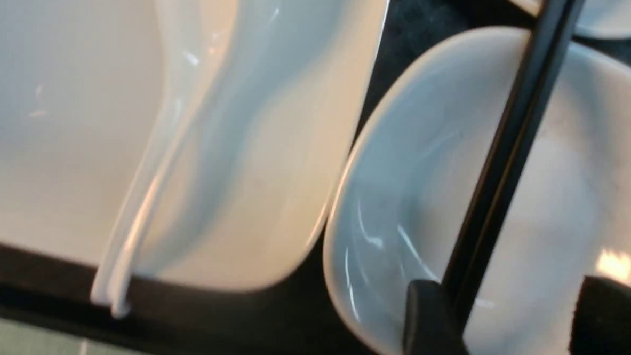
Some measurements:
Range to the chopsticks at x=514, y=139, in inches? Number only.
6.0
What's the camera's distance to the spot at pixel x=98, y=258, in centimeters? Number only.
21.5
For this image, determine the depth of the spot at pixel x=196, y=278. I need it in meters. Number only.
0.206
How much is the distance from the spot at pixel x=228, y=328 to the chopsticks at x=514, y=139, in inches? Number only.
5.6
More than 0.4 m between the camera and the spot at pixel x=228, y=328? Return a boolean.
false
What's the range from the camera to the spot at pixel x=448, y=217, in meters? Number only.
0.186
